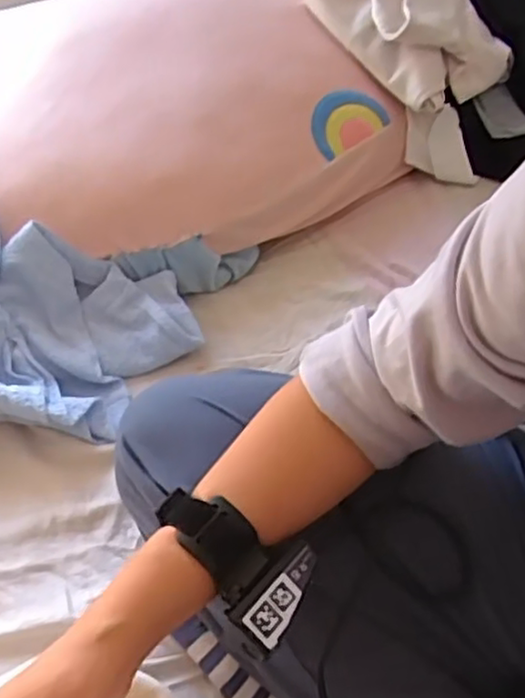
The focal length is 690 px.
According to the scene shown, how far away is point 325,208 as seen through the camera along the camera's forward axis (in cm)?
79.6

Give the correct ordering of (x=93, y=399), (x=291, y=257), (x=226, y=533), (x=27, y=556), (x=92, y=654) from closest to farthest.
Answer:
(x=92, y=654)
(x=226, y=533)
(x=27, y=556)
(x=93, y=399)
(x=291, y=257)

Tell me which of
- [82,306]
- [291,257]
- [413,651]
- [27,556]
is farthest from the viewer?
[291,257]

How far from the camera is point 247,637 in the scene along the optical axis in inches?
14.85

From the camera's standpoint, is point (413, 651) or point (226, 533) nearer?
point (226, 533)

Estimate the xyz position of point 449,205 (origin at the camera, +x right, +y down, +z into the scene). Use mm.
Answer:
(233, -179, 855)

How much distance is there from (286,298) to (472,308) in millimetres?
423

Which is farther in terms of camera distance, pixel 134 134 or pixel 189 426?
pixel 134 134

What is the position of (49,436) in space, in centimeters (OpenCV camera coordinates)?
(-19.8, 8.2, 65.1)

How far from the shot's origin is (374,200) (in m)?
0.854

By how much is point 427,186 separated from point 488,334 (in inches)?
22.76

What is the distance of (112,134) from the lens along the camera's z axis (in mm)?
740

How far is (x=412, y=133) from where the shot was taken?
2.698 ft

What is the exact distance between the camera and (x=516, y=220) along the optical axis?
30.1 centimetres

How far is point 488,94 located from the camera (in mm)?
854

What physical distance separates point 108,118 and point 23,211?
13.6cm

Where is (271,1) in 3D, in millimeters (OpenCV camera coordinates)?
(12, -436, 880)

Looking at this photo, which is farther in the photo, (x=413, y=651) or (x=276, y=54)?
(x=276, y=54)

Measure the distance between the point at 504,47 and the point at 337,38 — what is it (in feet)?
0.696

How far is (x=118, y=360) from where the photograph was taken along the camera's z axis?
692mm

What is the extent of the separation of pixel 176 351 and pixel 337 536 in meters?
0.313

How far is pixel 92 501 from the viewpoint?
1.992ft

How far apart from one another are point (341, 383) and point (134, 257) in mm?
361
